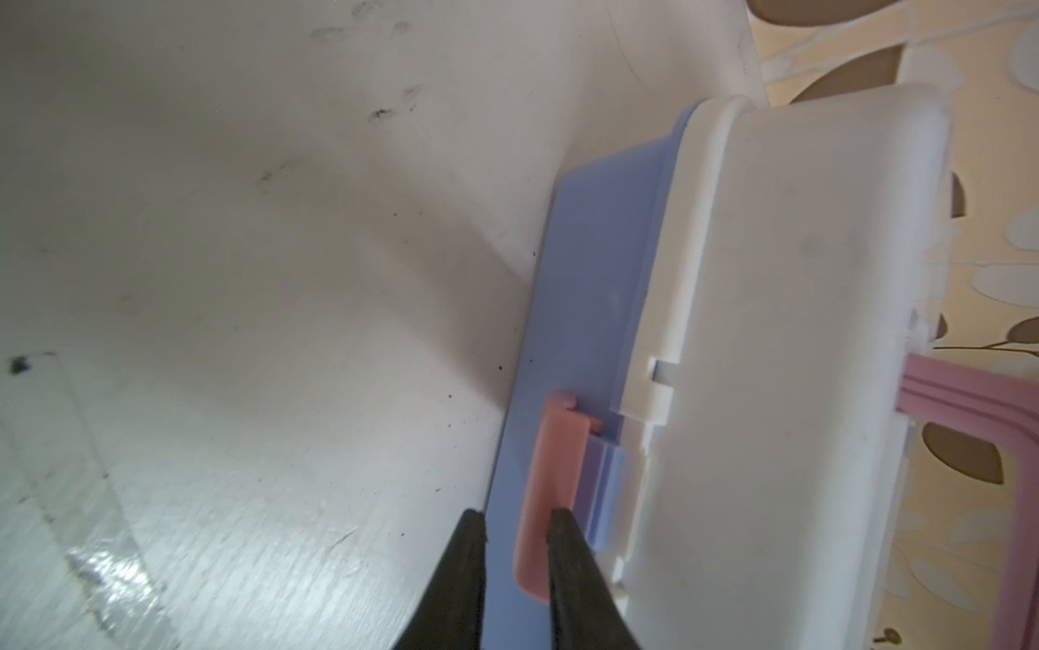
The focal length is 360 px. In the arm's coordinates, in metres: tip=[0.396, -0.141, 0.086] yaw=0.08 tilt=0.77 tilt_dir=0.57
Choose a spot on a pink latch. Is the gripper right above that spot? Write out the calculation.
Pink latch: pixel (554, 449)
Where the gripper would land: (400, 440)
Offset right in the image: about 0.014 m
Offset up in the image: about 0.017 m (as if seen from straight overhead; perspective puts the point's pixel below the landing spot)
Image right, in the arm's axes = (cos(yaw), sin(yaw)) = (cos(0.08), sin(0.08)) = (0.997, 0.080)
Image up, in the arm's axes = (-sin(yaw), cos(yaw)) = (-0.080, 0.997)
Move = offset right * image right + offset up * image up = 0.014 * (0.997, 0.080) + 0.017 * (-0.080, 0.997) = (0.013, 0.018) m
New position = tip + move = (0.396, -0.141) + (0.013, 0.018) = (0.409, -0.123) m
Distance to move = sqrt(0.013^2 + 0.018^2) = 0.022 m
Lined up (within 0.02 m)? 0.022 >= 0.02, so no
